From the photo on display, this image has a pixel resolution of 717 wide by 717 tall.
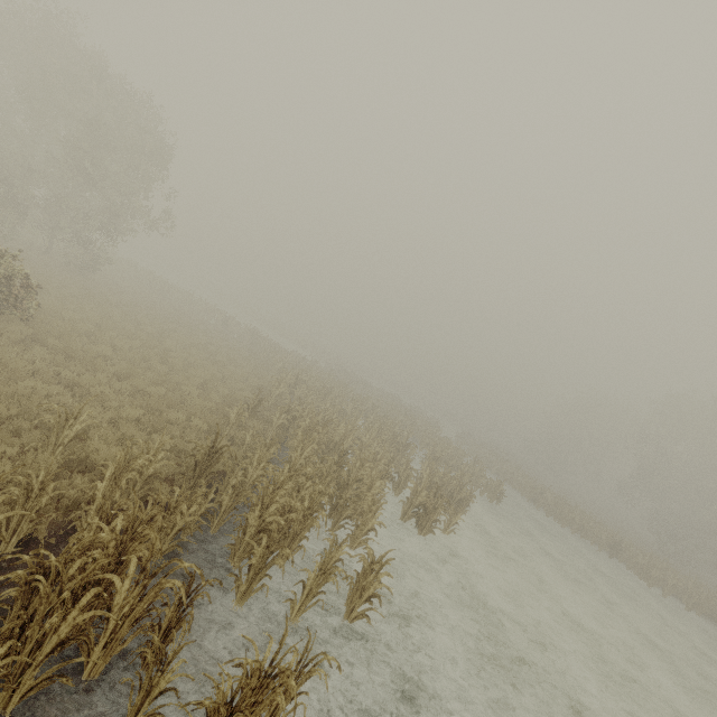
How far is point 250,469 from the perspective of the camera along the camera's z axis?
29.5 ft

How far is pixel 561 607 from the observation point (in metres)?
13.9

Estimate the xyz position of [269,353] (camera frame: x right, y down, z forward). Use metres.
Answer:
(-7.39, -0.42, 29.77)

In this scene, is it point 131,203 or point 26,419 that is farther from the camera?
point 131,203

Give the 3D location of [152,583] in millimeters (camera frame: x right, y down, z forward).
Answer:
(-3382, 3696, 5898)

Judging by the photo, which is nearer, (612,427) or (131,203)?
(131,203)

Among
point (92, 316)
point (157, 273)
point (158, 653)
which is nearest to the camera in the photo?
point (158, 653)

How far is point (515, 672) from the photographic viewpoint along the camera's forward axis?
28.9ft

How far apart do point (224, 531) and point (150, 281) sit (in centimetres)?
3229

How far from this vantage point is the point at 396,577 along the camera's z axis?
993 centimetres

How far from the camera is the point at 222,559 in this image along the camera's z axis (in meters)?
7.15

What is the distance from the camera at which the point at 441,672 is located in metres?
7.51

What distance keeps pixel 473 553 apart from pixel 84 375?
15158mm

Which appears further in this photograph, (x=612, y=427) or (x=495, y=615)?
(x=612, y=427)

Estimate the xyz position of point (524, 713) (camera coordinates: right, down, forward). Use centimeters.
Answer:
(357, 762, 770)

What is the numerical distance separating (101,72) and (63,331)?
18.0 metres

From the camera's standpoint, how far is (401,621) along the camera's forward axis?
8.35 meters

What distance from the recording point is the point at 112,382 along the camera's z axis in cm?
1135

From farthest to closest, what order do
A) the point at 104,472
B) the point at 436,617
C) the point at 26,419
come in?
the point at 436,617
the point at 26,419
the point at 104,472
